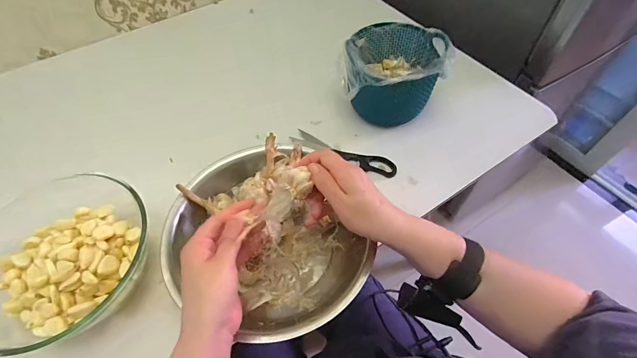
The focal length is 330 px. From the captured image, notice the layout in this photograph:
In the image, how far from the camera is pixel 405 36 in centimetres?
59.6

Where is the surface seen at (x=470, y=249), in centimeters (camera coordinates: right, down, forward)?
(16.6, 7.7, 36.1)

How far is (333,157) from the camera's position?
383 millimetres

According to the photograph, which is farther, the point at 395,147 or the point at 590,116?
the point at 590,116

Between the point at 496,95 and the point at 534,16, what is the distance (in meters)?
0.194

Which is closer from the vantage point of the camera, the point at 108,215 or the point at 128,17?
the point at 108,215

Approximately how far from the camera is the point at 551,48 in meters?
0.667

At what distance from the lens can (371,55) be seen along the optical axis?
623 mm

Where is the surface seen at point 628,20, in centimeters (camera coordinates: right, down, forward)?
(73.4, -37.5, 78.2)

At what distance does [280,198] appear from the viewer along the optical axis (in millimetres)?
390

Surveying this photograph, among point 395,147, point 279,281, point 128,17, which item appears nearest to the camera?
point 279,281

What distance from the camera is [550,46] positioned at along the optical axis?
66.8cm

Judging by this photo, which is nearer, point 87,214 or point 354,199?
point 354,199

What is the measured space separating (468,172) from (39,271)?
817mm

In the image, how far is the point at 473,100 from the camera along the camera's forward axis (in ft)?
2.324

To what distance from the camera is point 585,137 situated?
4.059 ft

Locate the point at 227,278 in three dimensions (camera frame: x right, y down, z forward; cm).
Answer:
(-8.9, 9.8, 32.3)

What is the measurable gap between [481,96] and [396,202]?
0.329 meters

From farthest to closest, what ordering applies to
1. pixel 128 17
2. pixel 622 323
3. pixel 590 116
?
pixel 590 116
pixel 128 17
pixel 622 323

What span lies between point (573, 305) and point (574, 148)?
122.0 cm

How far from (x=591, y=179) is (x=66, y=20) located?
1.692 metres

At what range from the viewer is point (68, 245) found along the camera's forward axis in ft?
1.402

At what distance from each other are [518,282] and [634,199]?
1198 millimetres
